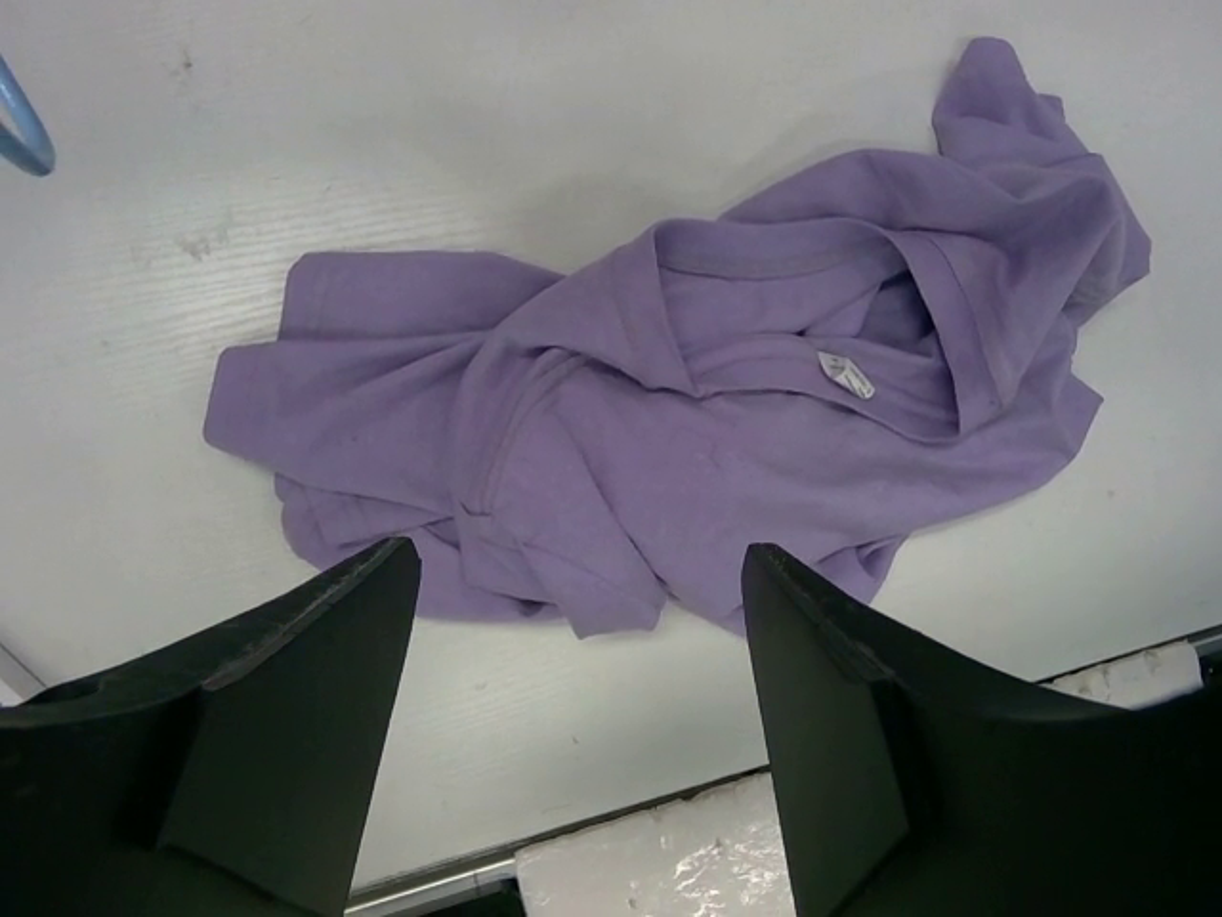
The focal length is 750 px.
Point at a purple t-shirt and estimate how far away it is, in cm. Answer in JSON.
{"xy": [821, 371], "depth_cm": 36.9}
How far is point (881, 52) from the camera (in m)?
0.404
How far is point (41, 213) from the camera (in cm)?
34.8
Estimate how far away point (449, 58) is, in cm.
37.3
